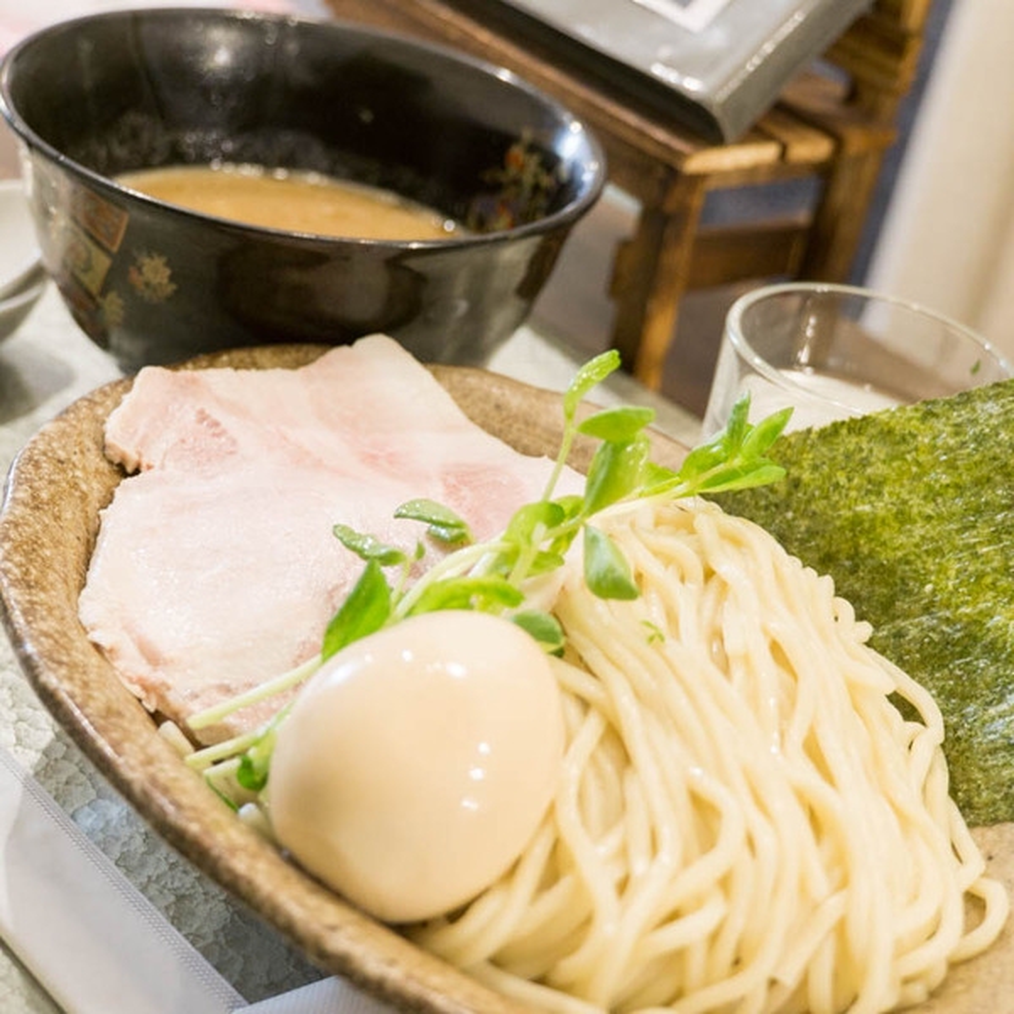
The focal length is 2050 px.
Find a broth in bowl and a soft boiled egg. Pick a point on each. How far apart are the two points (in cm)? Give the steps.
Broth in bowl: pixel (294, 201), depth ~ 56.3 cm
Soft boiled egg: pixel (419, 763), depth ~ 33.6 cm
Gap in the image plane ~ 13.3 cm
Depth gap = 56.3 - 33.6 = 22.7 cm
Total distance = sqrt(gap in the image plane**2 + depth gap**2) = sqrt(13.3**2 + 22.7**2) = 26.3 cm
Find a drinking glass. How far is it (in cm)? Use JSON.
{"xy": [842, 354], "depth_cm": 57.5}
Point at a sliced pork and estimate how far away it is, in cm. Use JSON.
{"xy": [272, 512], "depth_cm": 42.0}
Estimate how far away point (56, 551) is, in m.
0.394
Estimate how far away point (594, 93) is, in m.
0.620
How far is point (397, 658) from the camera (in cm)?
34.3
